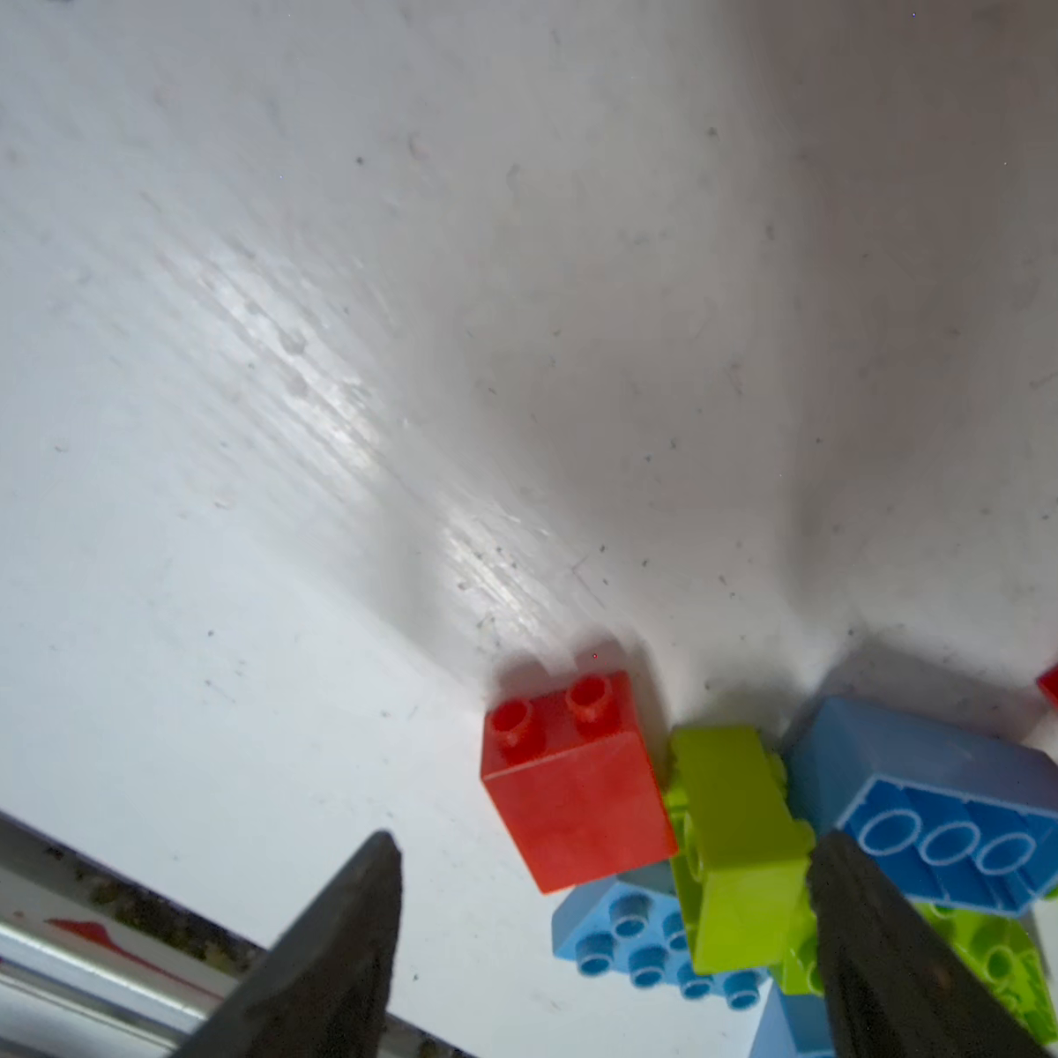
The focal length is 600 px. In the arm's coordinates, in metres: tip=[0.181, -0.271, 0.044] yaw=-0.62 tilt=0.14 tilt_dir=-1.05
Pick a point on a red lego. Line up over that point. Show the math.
Red lego: at (566, 765)
Going straight down, the gripper lands at: (581, 744)
Gap right in the picture ≈ -0.003 m
Gap up in the picture ≈ -0.004 m
Picture right, in the arm's axes = (cos(yaw), sin(yaw)) = (cos(-0.62), sin(-0.62)) = (0.814, -0.581)
Picture up, in the arm's axes = (-sin(yaw), cos(yaw)) = (0.581, 0.814)
Move = gap right · picture right + gap up · picture up = -0.003 · (0.814, -0.581) + (-0.004) · (0.581, 0.814) = (-0.005, -0.002) m
New position = tip + move = (0.181, -0.271) + (-0.005, -0.002) = (0.176, -0.273) m
Length of the move = √((-0.005)² + (-0.002)²) = 0.005 m
Already lined up (within 0.02 m)? 0.005 < 0.02, so yes
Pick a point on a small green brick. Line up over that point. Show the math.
Small green brick: at (989, 942)
Going straight down, the gripper lands at: (581, 744)
Gap right in the picture ≈ 0.105 m
Gap up in the picture ≈ -0.076 m
Picture right, in the arm's axes = (cos(yaw), sin(yaw)) = (cos(-0.62), sin(-0.62)) = (0.814, -0.581)
Picture up, in the arm's axes = (-sin(yaw), cos(yaw)) = (0.581, 0.814)
Move = gap right · picture right + gap up · picture up = 0.105 · (0.814, -0.581) + (-0.076) · (0.581, 0.814) = (0.041, -0.123) m
New position = tip + move = (0.181, -0.271) + (0.041, -0.123) = (0.222, -0.394) m
Length of the move = √(0.041² + (-0.123)²) = 0.130 m
Already lined up (within 0.02 m)? 0.130 ≥ 0.02, so no
